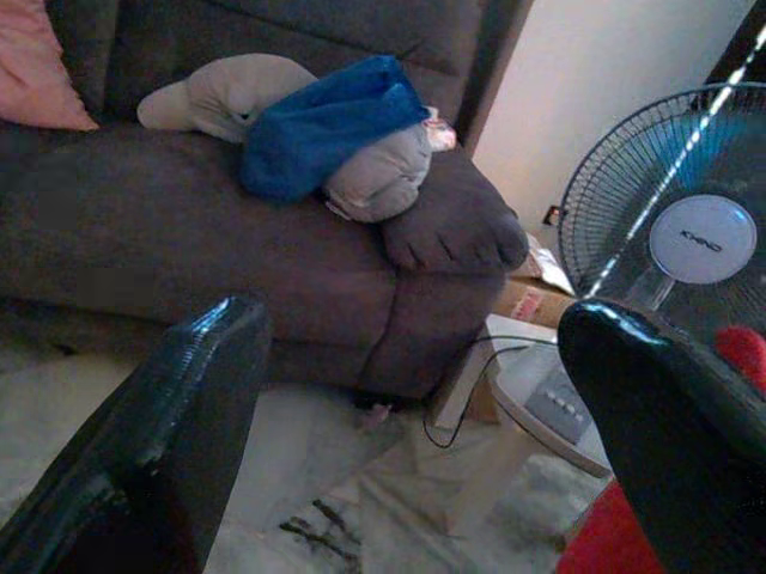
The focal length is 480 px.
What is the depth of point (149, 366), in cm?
6.9
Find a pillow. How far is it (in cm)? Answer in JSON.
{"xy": [38, 96], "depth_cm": 89.2}
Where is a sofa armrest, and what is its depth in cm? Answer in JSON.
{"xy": [459, 227], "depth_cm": 87.7}
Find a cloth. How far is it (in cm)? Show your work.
Location: (309, 132)
Edges: (242, 181), (403, 76)
Size in pixels = sqrt((403 - 242)**2 + (181 - 76)**2) = 192 px
Physical size ~ 37.5 cm
Depth = focal length * physical size / size in pixels = 480 * 37.5 / 192 = 93.8 cm
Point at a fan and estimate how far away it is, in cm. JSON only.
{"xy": [663, 224], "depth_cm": 55.0}
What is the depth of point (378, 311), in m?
0.94
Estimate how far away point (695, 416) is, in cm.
6.3
